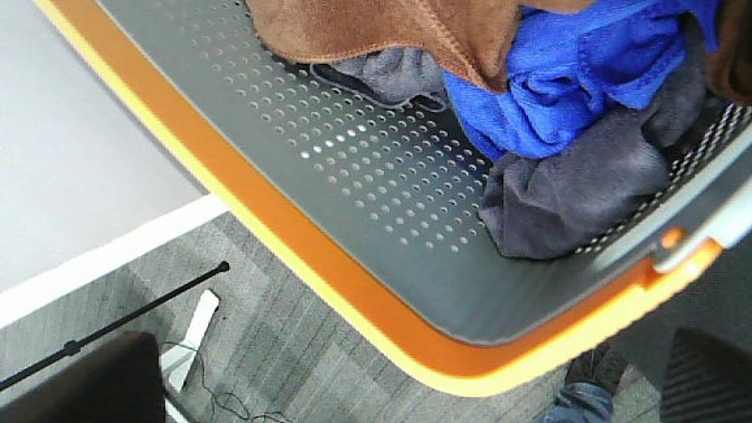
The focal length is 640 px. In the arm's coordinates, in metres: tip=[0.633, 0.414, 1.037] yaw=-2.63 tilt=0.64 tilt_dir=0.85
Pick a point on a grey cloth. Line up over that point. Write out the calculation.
Grey cloth: pixel (574, 190)
Going straight down, the gripper lands at: (700, 67)
Error right in the picture ≈ -0.035 m
Error up in the picture ≈ -0.060 m
Picture right, in the arm's axes = (cos(yaw), sin(yaw)) = (cos(-2.63), sin(-2.63)) = (-0.872, -0.490)
Picture up, in the arm's axes = (-sin(yaw), cos(yaw)) = (0.490, -0.872)
Move = error right · picture right + error up · picture up = -0.035 · (-0.872, -0.490) + (-0.060) · (0.490, -0.872) = (0.001, 0.069) m
New position = tip + move = (0.633, 0.414) + (0.001, 0.069) = (0.634, 0.483) m
Length of the move = √(0.001² + 0.069²) = 0.069 m
Lined up already (within 0.02 m)? 0.069 ≥ 0.02, so no
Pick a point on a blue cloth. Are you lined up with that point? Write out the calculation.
Blue cloth: pixel (599, 42)
Going straight down, the gripper lands at: (700, 67)
Error right in the picture ≈ -0.043 m
Error up in the picture ≈ 0.003 m
Picture right, in the arm's axes = (cos(yaw), sin(yaw)) = (cos(-2.63), sin(-2.63)) = (-0.872, -0.490)
Picture up, in the arm's axes = (-sin(yaw), cos(yaw)) = (0.490, -0.872)
Move = error right · picture right + error up · picture up = -0.043 · (-0.872, -0.490) + 0.003 · (0.490, -0.872) = (0.039, 0.018) m
New position = tip + move = (0.633, 0.414) + (0.039, 0.018) = (0.672, 0.432) m
Length of the move = √(0.039² + 0.018²) = 0.043 m
Lined up (within 0.02 m)? 0.043 ≥ 0.02, so no
